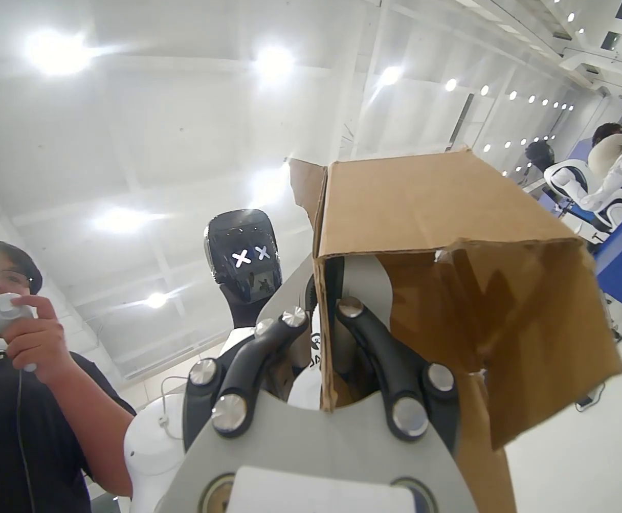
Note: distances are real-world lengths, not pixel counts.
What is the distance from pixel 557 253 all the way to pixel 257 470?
4.36 inches

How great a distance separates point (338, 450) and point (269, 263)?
0.51m

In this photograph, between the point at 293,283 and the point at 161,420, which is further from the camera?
the point at 161,420

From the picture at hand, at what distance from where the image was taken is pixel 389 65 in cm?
358.4

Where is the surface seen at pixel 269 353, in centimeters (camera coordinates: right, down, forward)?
(-1.2, 3.0, 7.7)

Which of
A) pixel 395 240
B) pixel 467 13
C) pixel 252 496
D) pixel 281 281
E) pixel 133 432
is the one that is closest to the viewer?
pixel 252 496

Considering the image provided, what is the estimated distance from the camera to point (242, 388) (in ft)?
0.22

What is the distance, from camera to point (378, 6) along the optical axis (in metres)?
3.09

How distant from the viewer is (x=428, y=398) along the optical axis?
64mm

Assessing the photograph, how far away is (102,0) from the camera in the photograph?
7.024 feet

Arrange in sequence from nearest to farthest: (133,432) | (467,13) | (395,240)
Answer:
(395,240), (133,432), (467,13)

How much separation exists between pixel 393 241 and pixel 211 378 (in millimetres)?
72

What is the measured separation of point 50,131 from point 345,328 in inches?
168.22

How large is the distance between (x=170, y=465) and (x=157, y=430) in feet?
0.17

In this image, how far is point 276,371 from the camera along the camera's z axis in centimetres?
7.9

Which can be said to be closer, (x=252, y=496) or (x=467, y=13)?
(x=252, y=496)

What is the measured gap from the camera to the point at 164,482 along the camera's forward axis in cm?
30.7

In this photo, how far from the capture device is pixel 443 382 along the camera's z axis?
0.07m

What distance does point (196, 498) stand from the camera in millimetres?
49

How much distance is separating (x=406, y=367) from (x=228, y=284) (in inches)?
19.97

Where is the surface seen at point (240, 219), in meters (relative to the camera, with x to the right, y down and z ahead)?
(-0.154, -0.084, 0.545)

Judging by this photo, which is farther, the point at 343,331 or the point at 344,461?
the point at 343,331

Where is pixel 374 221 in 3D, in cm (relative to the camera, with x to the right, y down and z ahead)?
(2.4, -1.3, 9.2)
